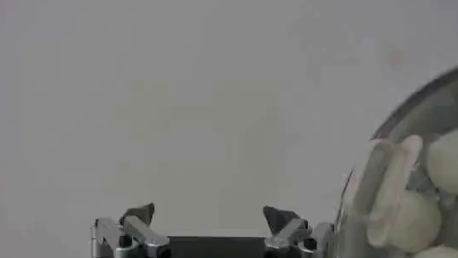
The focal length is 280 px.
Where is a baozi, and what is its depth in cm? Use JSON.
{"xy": [450, 163], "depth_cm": 31.0}
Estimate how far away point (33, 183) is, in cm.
62.7
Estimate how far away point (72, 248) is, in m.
0.62
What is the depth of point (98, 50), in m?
0.63
